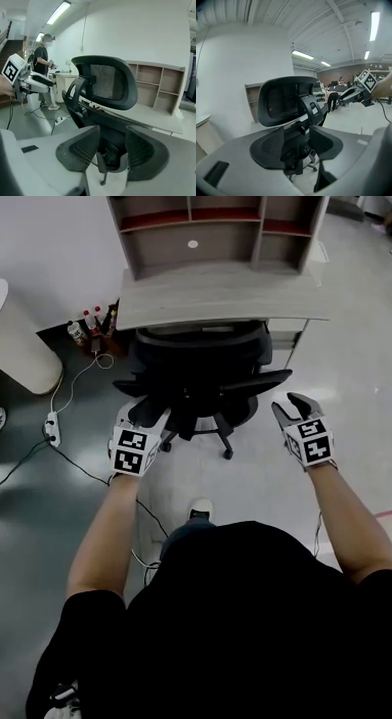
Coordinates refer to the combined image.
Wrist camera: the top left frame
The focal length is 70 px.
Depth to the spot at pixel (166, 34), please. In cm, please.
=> 48.8
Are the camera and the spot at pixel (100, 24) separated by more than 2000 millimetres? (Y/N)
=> N.
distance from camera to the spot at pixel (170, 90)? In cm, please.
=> 66.1
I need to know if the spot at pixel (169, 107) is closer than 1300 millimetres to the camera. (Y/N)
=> Y.
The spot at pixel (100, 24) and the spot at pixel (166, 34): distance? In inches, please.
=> 49.6
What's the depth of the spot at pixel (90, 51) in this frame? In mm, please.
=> 1440
